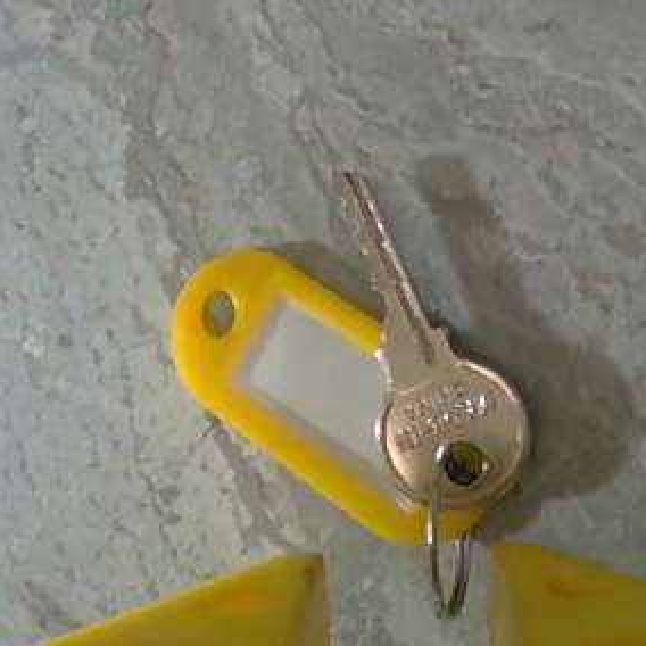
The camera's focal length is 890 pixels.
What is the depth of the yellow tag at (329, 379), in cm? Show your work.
Physical size ~ 2.2 cm
Opposite edges: (273, 455), (373, 320)
Apparent size = sqrt((373 - 273)**2 + (455 - 320)**2) = 168 px
Distance from the camera = focal length * physical size / apparent size = 890 * 2.2 / 168 = 11.7 cm
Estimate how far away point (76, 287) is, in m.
0.128
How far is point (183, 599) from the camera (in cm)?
8.0
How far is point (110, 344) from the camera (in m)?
0.126
